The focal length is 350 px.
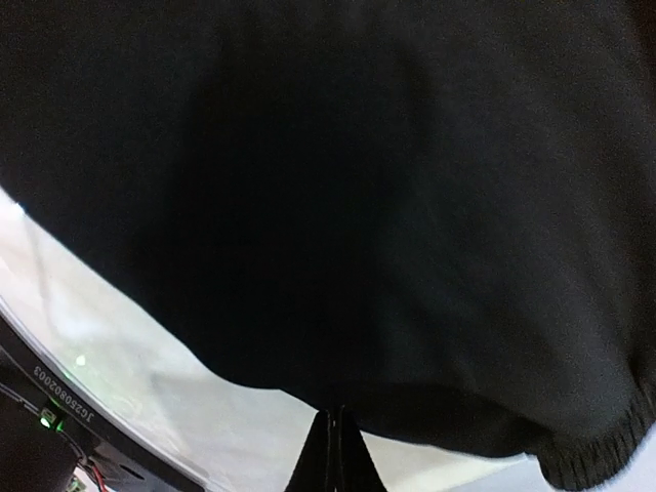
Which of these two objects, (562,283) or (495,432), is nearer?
(562,283)

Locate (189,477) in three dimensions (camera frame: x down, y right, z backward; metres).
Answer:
(0.123, -0.075, -0.147)

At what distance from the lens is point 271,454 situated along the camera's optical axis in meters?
0.129

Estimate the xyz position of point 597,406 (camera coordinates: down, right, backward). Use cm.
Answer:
(4.7, 7.8, -7.4)

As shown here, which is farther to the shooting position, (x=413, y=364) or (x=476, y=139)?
(x=413, y=364)

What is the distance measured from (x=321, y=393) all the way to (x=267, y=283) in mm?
40

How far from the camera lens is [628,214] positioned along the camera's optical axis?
6.4 cm

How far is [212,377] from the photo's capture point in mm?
103

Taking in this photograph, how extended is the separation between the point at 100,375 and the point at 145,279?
2.48 inches

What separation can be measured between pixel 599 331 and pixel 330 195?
79 millimetres

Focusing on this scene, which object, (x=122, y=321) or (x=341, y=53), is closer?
(x=341, y=53)

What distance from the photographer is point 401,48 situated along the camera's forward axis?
5.6 centimetres

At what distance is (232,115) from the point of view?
61mm

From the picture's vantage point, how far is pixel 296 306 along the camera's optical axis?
0.081 m

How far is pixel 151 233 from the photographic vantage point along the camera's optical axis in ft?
0.239

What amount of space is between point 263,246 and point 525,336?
6.9cm

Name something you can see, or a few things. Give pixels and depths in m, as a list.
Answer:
- cloth [359,185]: 0.068 m

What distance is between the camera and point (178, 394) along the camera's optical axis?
10.9 cm
